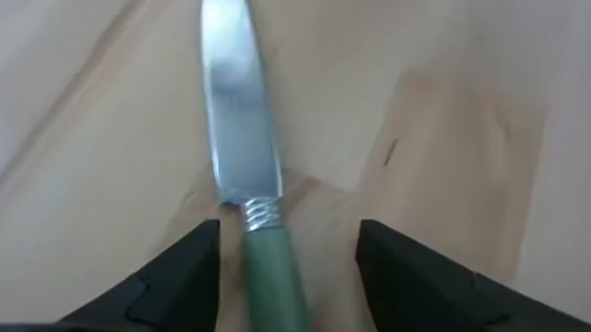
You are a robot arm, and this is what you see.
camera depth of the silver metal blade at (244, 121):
12.4 cm.
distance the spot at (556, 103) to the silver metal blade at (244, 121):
9.4 cm.
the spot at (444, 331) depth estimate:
7.1 cm.
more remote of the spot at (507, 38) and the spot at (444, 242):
The spot at (507, 38).
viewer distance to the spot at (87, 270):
10.8 cm.
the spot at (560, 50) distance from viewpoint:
14.2 cm.
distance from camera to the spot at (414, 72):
13.8 cm.
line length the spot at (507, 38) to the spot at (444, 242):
7.5 cm.
